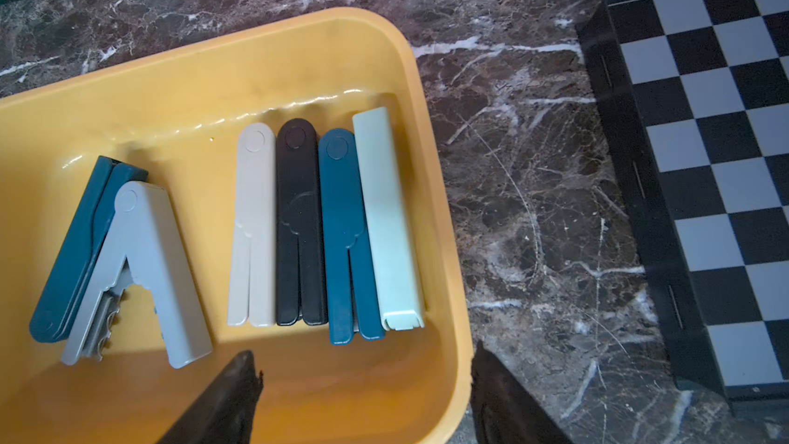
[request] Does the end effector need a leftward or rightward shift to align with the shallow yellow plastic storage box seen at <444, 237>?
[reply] Right
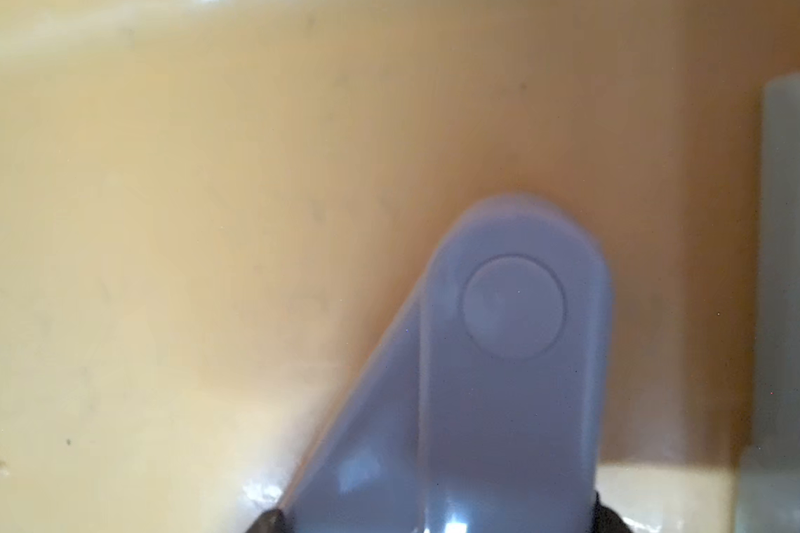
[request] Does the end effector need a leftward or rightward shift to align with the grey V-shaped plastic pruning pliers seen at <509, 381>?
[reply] Right
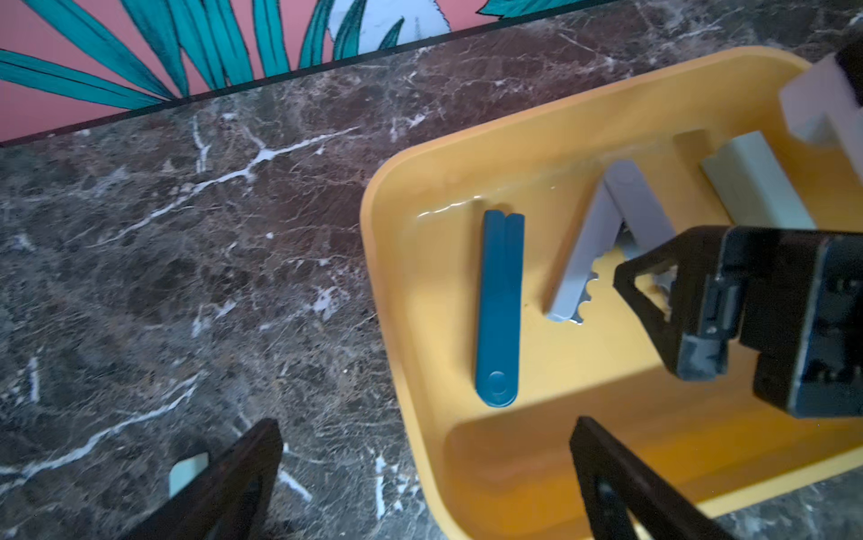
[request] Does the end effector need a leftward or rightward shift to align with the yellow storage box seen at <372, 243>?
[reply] Left
